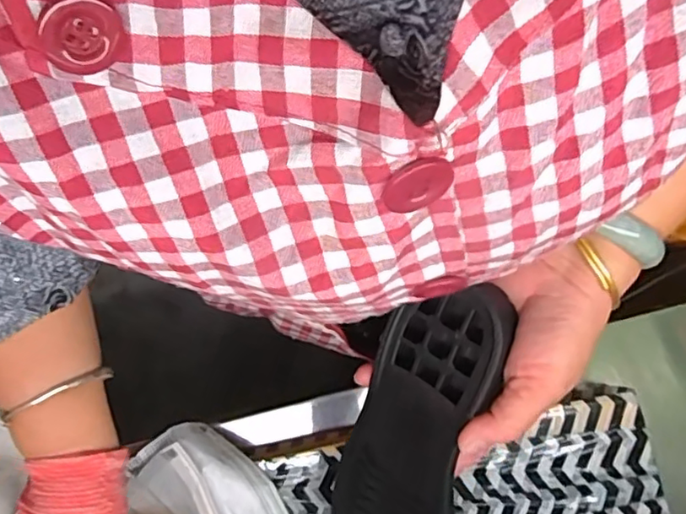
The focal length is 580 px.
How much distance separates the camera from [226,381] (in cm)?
112.1

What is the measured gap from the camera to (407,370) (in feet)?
1.171

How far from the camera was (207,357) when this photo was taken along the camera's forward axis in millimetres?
1134

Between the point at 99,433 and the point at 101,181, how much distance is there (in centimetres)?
18.7

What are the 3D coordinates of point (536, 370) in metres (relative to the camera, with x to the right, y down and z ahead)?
(0.096, 0.057, 0.316)

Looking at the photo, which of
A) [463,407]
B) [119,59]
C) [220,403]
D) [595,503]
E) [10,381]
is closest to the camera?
[119,59]

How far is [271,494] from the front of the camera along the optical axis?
1.476 ft

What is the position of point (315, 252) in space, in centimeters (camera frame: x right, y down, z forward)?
(-1.1, -0.2, 21.1)

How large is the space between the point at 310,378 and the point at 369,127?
3.286 feet

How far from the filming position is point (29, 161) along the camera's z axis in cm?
16.2

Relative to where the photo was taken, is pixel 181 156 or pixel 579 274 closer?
pixel 181 156

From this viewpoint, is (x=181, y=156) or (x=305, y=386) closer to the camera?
(x=181, y=156)

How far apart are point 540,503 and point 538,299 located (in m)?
0.234

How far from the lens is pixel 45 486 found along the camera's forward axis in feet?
0.956

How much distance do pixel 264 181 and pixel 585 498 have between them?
421mm

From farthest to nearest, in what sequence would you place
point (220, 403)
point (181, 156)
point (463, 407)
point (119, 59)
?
1. point (220, 403)
2. point (463, 407)
3. point (181, 156)
4. point (119, 59)

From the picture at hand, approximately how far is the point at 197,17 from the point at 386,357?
0.253 metres

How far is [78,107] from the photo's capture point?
163 mm

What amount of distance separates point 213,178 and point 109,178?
0.033 m

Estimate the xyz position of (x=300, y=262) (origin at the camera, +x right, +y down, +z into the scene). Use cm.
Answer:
(-1.6, 0.2, 21.1)

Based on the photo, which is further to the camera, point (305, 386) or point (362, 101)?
point (305, 386)

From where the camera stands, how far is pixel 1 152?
0.158m

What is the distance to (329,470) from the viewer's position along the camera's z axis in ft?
1.547
